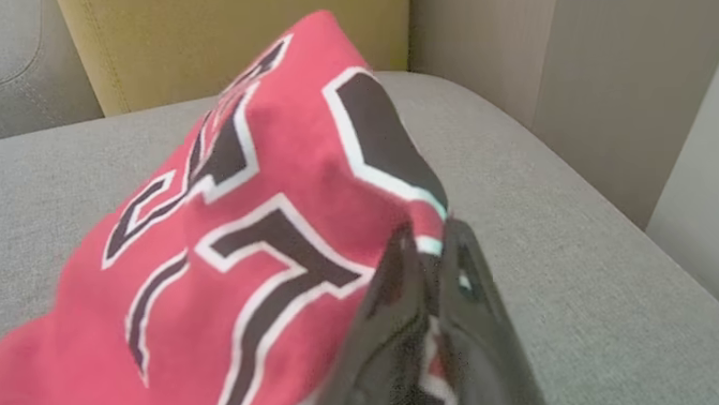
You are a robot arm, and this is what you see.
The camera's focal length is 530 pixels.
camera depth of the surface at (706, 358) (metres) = 0.219
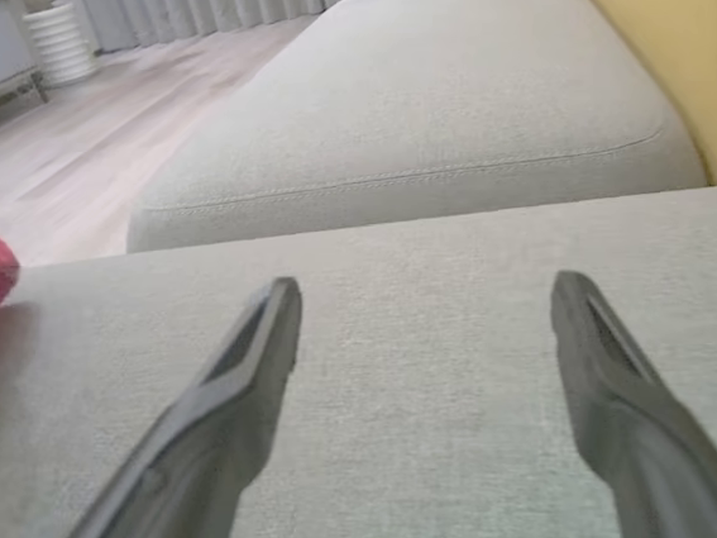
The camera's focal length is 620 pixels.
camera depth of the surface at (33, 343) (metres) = 0.346
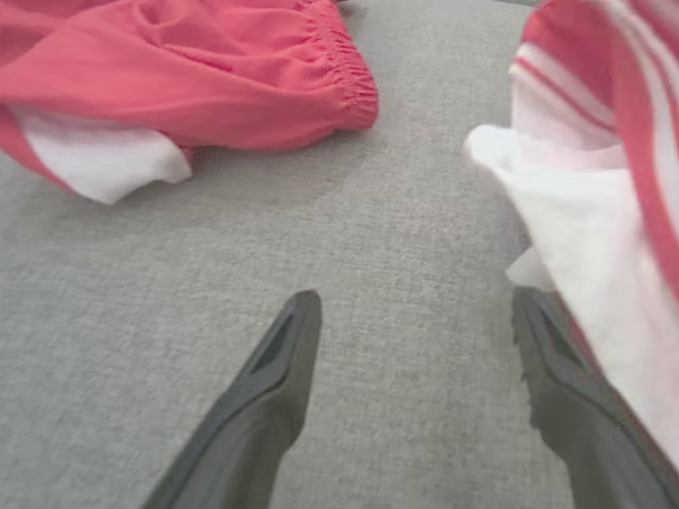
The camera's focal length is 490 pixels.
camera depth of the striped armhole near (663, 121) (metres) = 0.128
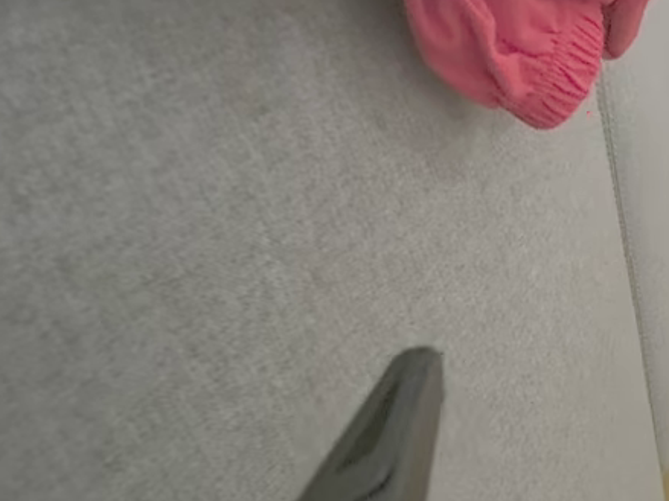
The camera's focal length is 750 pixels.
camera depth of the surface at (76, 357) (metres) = 0.131
